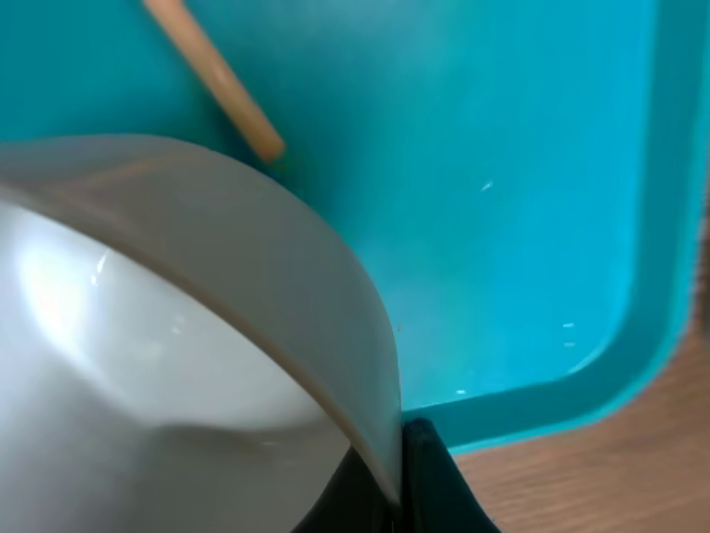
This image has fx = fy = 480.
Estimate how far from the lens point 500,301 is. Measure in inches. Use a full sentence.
Measured from the camera, point 500,301 is 7.0 in away.
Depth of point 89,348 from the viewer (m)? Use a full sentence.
Looking through the camera, point 89,348 is about 0.145 m away.
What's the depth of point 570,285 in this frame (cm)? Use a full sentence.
In this image, the depth of point 570,285 is roughly 17.8 cm.
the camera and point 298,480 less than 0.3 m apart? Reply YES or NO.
YES
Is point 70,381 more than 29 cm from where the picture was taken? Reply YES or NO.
NO
